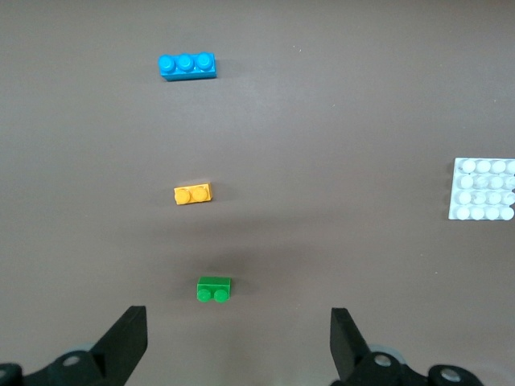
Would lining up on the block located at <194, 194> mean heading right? No
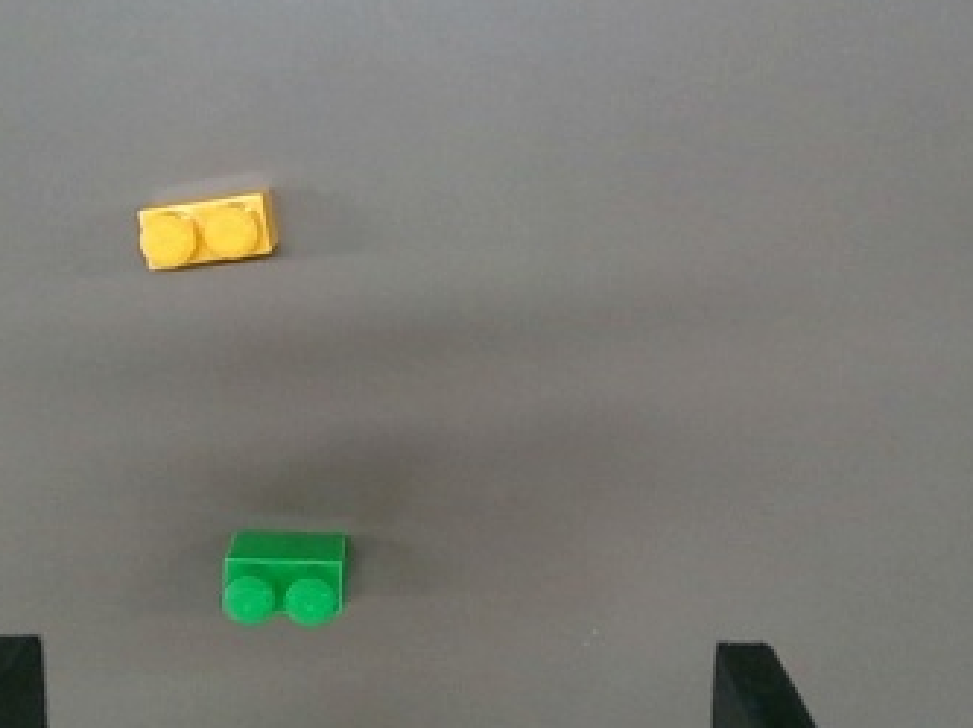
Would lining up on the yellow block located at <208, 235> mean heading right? No
